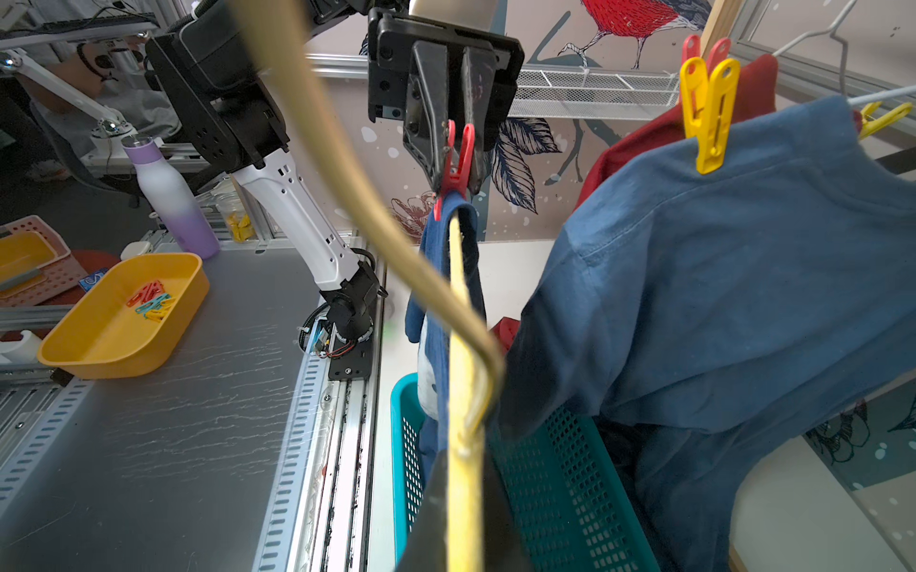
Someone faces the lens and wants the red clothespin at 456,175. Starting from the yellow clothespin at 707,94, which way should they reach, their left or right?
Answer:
right
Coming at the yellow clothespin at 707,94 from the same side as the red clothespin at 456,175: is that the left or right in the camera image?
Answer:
left
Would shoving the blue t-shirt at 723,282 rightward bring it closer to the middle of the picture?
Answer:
no
